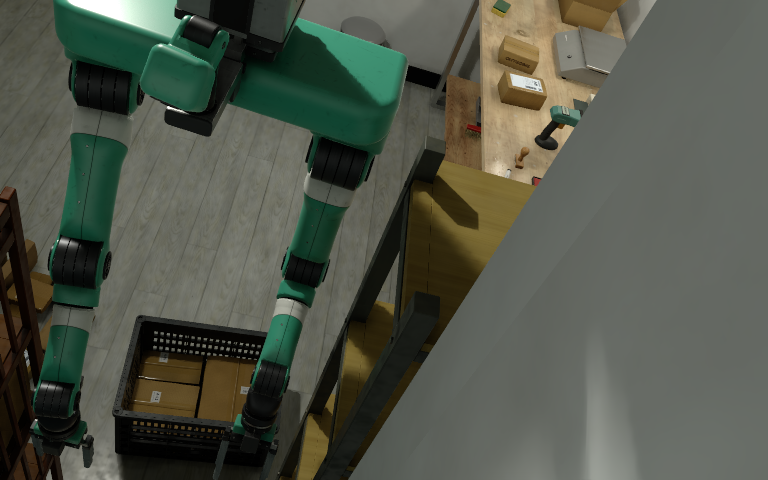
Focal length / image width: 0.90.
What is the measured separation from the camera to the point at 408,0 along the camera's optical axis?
12.452 ft

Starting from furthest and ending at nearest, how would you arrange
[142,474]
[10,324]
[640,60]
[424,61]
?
[424,61] > [142,474] > [10,324] > [640,60]

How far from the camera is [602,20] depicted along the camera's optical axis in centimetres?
328.1

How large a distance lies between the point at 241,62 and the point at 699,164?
0.74m

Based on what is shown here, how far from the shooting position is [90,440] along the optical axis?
4.204 feet

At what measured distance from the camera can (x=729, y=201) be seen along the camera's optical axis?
324 millimetres

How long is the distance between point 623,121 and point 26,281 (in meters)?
1.18

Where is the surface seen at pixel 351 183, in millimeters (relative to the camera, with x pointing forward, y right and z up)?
(1154, -54, 94)

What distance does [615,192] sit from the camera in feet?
1.44

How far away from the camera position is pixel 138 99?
3.708 feet

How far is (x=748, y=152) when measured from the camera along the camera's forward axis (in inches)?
12.57

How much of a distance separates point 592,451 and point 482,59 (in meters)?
2.68

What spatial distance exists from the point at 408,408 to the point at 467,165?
2.72 metres

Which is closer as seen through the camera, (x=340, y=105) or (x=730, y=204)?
(x=730, y=204)

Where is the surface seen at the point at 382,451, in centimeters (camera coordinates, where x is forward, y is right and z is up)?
(88.3, -0.2, -27.0)

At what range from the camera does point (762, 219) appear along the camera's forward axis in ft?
0.98

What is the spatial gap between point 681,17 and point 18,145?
10.471 ft

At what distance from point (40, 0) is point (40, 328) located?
6.759 feet

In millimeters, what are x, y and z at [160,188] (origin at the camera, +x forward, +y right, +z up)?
(3114, -1006, 232)

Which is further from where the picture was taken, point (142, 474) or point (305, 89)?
point (142, 474)

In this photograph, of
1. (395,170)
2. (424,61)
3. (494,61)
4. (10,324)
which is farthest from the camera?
(424,61)

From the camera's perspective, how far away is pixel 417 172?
102.7 cm

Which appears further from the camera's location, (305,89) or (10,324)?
(10,324)
